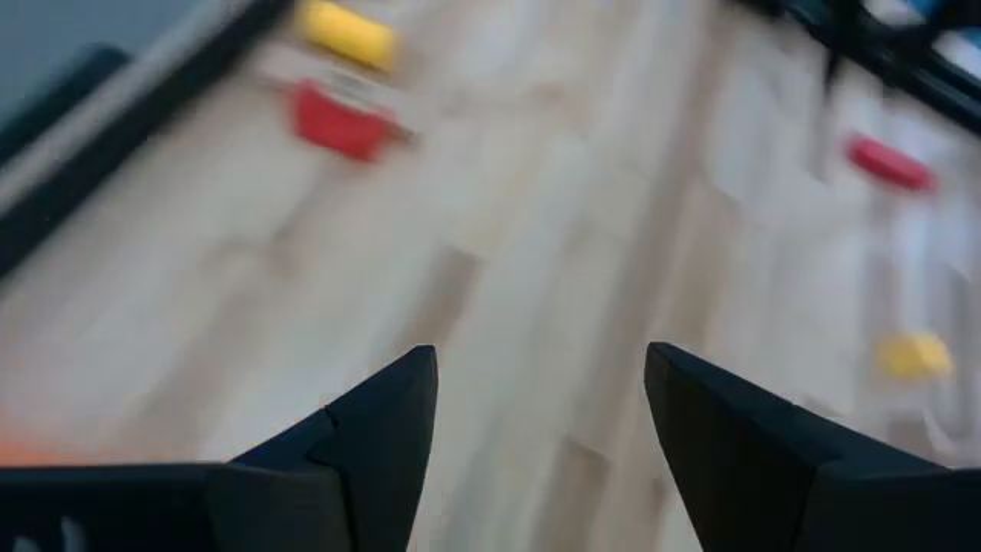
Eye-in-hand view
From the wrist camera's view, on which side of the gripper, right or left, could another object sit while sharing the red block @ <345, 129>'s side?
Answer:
left
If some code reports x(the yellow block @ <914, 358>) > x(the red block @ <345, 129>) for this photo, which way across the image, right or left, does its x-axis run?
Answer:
right
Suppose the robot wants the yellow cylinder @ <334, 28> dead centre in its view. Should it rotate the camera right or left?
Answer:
left
